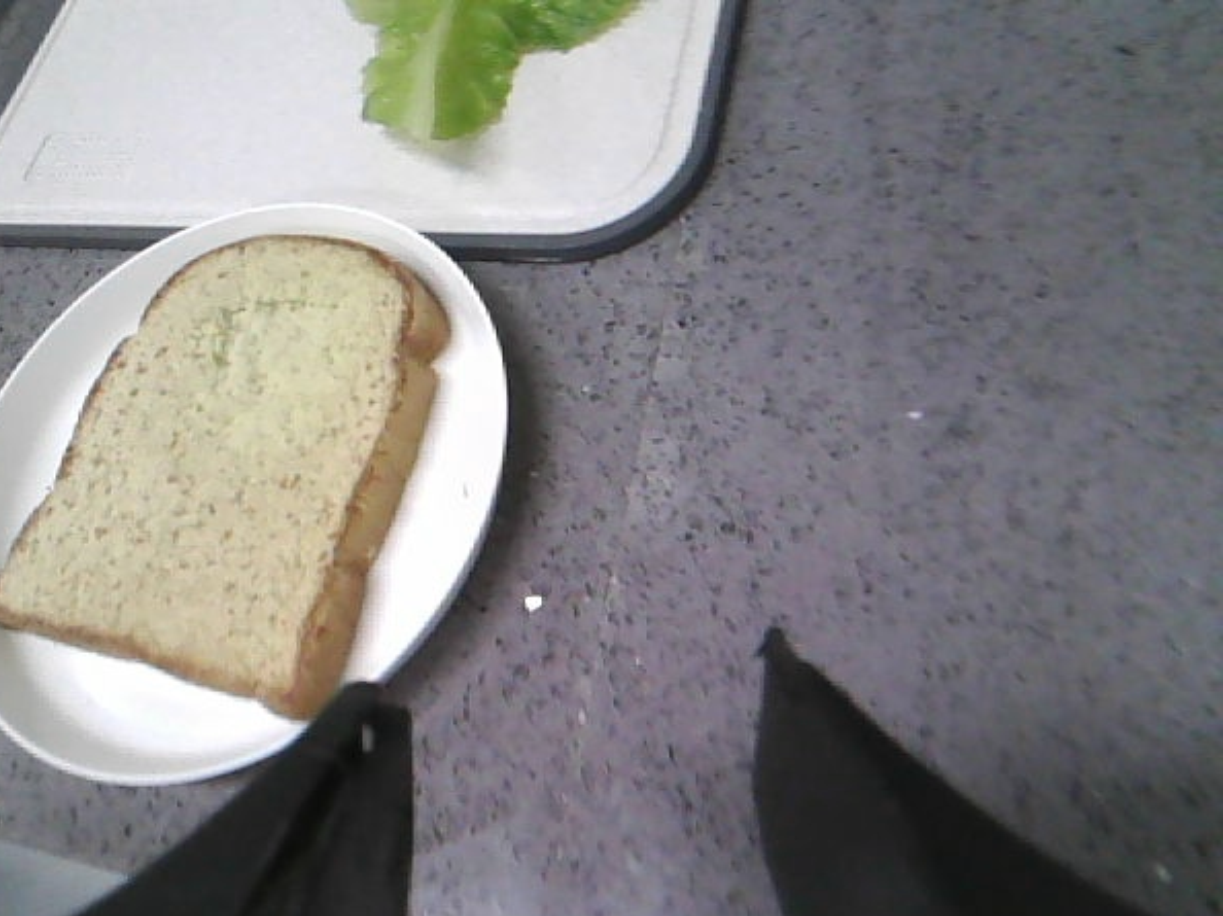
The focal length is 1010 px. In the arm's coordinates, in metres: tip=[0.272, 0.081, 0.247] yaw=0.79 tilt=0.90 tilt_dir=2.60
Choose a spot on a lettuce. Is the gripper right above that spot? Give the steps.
Lettuce: pixel (437, 77)
Going straight down, the gripper lands at: (754, 887)
Offset right in the picture ≈ -0.071 m
Offset up in the picture ≈ 0.246 m
Picture right, in the arm's axes = (cos(yaw), sin(yaw)) = (cos(0.79), sin(0.79)) = (0.704, 0.710)
Picture up, in the arm's axes = (-sin(yaw), cos(yaw)) = (-0.710, 0.704)
Move = offset right · picture right + offset up · picture up = -0.071 · (0.704, 0.710) + 0.246 · (-0.710, 0.704) = (-0.225, 0.123) m
New position = tip + move = (0.272, 0.081) + (-0.225, 0.123) = (0.047, 0.204) m
Distance to move = √((-0.225)² + 0.123²) = 0.256 m
Lined up (within 0.02 m)? 0.256 ≥ 0.02, so no
